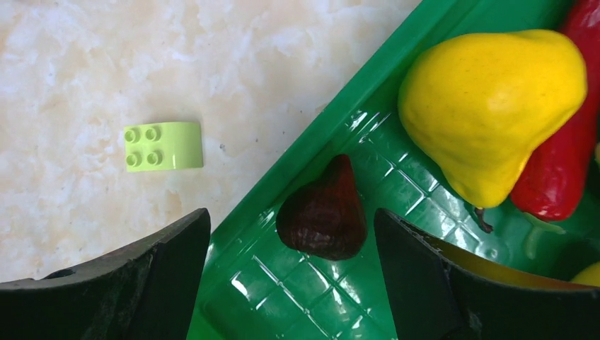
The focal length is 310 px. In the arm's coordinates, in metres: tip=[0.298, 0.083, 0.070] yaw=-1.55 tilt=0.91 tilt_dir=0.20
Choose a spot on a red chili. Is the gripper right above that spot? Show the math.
Red chili: at (566, 163)
Spot straight below the gripper: (292, 214)
Gap right in the picture ≈ 0.130 m
Gap up in the picture ≈ 0.025 m
Picture right, in the arm's axes = (cos(yaw), sin(yaw)) = (cos(-1.55), sin(-1.55)) = (0.021, -1.000)
Picture up, in the arm's axes = (-sin(yaw), cos(yaw)) = (1.000, 0.021)
Move = gap right × picture right + gap up × picture up = 0.130 × (0.021, -1.000) + 0.025 × (1.000, 0.021) = (0.028, -0.129) m
Goal = tip + move = (0.298, 0.083) + (0.028, -0.129) = (0.326, -0.046) m
Distance to move = √(0.028² + (-0.129)²) = 0.132 m
Lined up (within 0.02 m)? 0.132 ≥ 0.02, so no
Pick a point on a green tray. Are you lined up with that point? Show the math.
Green tray: at (297, 283)
Spot straight below the gripper: (292, 214)
Gap right in the picture ≈ -0.009 m
Gap up in the picture ≈ -0.053 m
Picture right, in the arm's axes = (cos(yaw), sin(yaw)) = (cos(-1.55), sin(-1.55)) = (0.021, -1.000)
Picture up, in the arm's axes = (-sin(yaw), cos(yaw)) = (1.000, 0.021)
Move = gap right × picture right + gap up × picture up = -0.009 × (0.021, -1.000) + (-0.053) × (1.000, 0.021) = (-0.053, 0.008) m
Goal = tip + move = (0.298, 0.083) + (-0.053, 0.008) = (0.245, 0.091) m
Distance to move = √((-0.053)² + 0.008²) = 0.054 m
Lined up (within 0.02 m)? 0.054 ≥ 0.02, so no
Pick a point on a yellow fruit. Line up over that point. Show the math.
Yellow fruit: at (488, 106)
Spot straight below the gripper: (292, 214)
Gap right in the picture ≈ 0.082 m
Gap up in the picture ≈ 0.045 m
Picture right, in the arm's axes = (cos(yaw), sin(yaw)) = (cos(-1.55), sin(-1.55)) = (0.021, -1.000)
Picture up, in the arm's axes = (-sin(yaw), cos(yaw)) = (1.000, 0.021)
Move = gap right × picture right + gap up × picture up = 0.082 × (0.021, -1.000) + 0.045 × (1.000, 0.021) = (0.047, -0.081) m
Goal = tip + move = (0.298, 0.083) + (0.047, -0.081) = (0.345, 0.002) m
Distance to move = √(0.047² + (-0.081)²) = 0.094 m
Lined up to begin with (within 0.02 m)? 0.094 ≥ 0.02, so no
